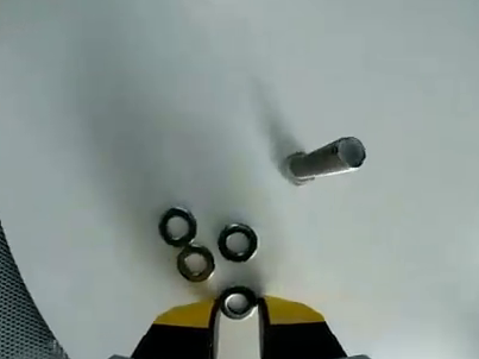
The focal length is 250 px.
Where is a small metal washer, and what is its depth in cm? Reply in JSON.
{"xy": [193, 250], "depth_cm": 12.0}
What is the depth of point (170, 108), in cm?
12.1
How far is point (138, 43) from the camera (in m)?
0.121
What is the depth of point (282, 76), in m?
0.121
